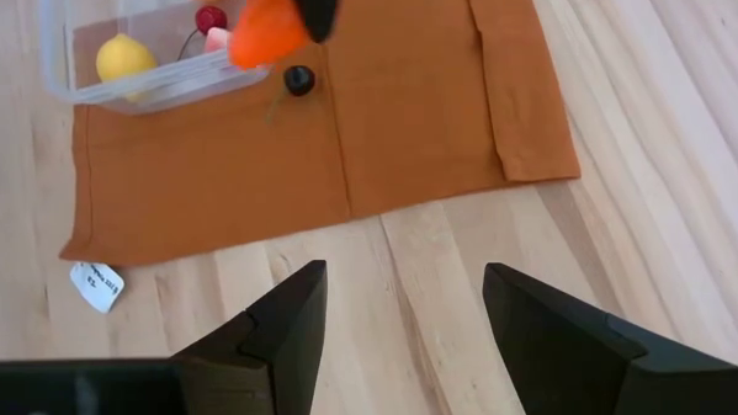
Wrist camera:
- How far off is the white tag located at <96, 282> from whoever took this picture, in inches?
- The camera is 12.0 in from the white tag located at <96, 282>.
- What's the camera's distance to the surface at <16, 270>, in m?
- Roughly 0.326 m.
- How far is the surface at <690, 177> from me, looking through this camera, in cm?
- It's 29.2 cm away.
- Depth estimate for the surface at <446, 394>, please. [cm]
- Depth: 27.7 cm.
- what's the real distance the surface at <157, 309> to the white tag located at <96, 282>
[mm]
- Best guess: 51 mm.
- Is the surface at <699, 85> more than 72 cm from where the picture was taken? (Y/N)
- N
